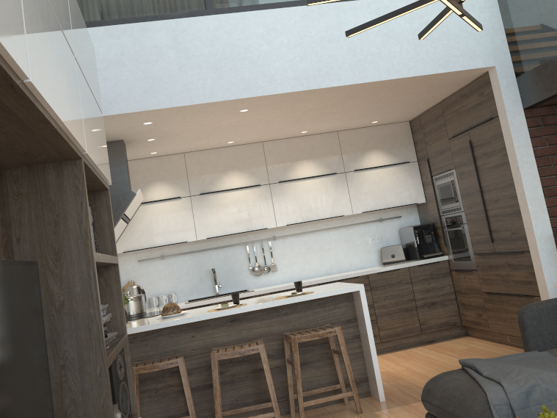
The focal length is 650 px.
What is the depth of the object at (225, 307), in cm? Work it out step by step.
Edge pixels: (211, 310), (239, 305)
Actual span ≈ 21.4 cm
Span in the image = √((239 − 211)² + (310 − 305)²) = 28 px
Distance from the camera = focal length × actual span / span in the image = 650 × 21.4 / 28 = 496.8 cm
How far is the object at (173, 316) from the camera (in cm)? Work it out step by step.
Edge pixels: (155, 317), (189, 313)
Actual span ≈ 26.2 cm
Span in the image = √((189 − 155)² + (317 − 313)²) = 34 px
Distance from the camera = focal length × actual span / span in the image = 650 × 26.2 / 34 = 500.9 cm
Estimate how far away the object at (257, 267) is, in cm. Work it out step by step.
Edge pixels: (253, 243), (261, 275)
Actual span ≈ 35.8 cm
Span in the image = √((261 − 253)² + (275 − 243)²) = 33 px
Distance from the camera = focal length × actual span / span in the image = 650 × 35.8 / 33 = 705.2 cm
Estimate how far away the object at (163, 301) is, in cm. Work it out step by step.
Edge pixels: (147, 304), (176, 299)
Actual span ≈ 31.7 cm
Span in the image = √((176 − 147)² + (304 − 299)²) = 29 px
Distance from the camera = focal length × actual span / span in the image = 650 × 31.7 / 29 = 710.5 cm
